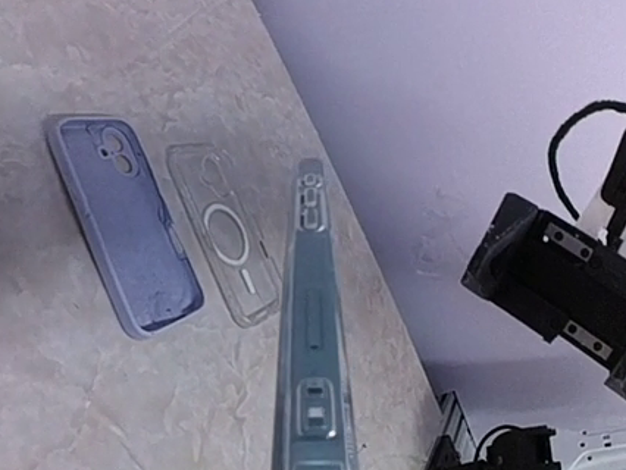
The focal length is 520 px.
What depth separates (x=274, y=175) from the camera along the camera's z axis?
54.5 cm

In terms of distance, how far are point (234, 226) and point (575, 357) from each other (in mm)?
539

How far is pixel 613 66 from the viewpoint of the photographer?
0.599m

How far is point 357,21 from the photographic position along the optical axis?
74.3 cm

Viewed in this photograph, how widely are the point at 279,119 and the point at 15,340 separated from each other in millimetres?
445

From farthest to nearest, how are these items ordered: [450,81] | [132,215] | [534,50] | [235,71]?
1. [450,81]
2. [534,50]
3. [235,71]
4. [132,215]

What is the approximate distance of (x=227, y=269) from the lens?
40.6 cm

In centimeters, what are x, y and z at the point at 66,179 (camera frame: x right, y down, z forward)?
(-15.1, -3.6, 29.5)

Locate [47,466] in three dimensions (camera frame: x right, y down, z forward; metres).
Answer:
(-0.130, 0.110, 0.212)

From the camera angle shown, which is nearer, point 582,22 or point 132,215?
point 132,215

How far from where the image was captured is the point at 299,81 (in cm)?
79.5

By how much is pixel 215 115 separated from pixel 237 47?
0.159 metres

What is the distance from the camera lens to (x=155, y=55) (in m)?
0.440

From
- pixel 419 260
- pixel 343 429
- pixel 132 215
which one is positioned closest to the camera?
pixel 343 429

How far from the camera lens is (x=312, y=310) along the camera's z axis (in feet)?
0.291

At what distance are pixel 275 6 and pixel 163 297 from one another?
0.627 meters

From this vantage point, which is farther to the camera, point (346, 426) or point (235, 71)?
point (235, 71)

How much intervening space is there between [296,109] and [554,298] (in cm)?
46.4

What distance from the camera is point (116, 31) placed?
40.4 cm

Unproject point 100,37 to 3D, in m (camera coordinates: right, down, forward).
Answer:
(-0.172, -0.165, 0.382)

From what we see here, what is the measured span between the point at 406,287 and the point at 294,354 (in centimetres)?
70.9

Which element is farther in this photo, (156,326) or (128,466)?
(156,326)

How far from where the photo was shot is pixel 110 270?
29.5 cm
